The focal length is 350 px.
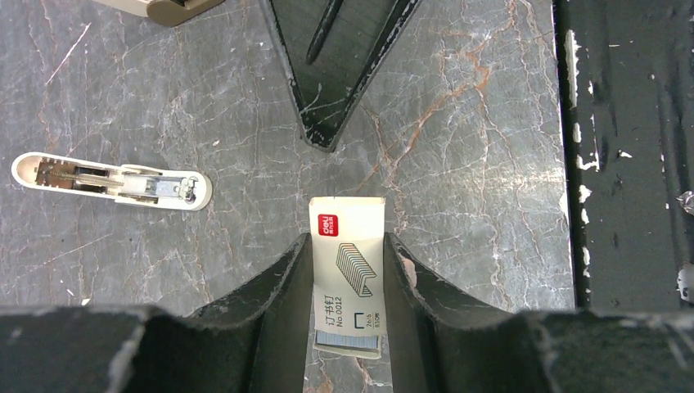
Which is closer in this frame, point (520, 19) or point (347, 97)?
point (347, 97)

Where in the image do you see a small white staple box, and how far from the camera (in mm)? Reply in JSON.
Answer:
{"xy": [347, 282], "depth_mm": 139}

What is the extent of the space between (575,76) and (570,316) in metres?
0.21

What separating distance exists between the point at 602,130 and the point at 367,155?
130 mm

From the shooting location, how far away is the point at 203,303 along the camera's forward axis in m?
0.24

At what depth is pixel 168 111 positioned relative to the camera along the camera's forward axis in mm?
272

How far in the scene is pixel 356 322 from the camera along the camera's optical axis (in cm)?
14.2

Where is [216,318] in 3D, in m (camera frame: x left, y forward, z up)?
(0.026, 0.067, -0.023)

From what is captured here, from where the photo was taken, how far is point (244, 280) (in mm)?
233

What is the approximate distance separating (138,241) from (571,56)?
31.1 centimetres

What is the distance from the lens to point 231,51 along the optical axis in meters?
0.27

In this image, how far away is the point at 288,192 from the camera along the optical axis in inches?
9.20

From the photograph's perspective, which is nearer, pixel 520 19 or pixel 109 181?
pixel 520 19

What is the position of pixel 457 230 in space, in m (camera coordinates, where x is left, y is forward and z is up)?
(-0.060, 0.202, -0.019)

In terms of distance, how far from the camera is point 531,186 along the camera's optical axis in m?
0.20

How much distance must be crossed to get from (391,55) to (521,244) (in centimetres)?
14.1

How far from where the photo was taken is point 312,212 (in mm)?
138

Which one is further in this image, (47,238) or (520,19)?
(47,238)
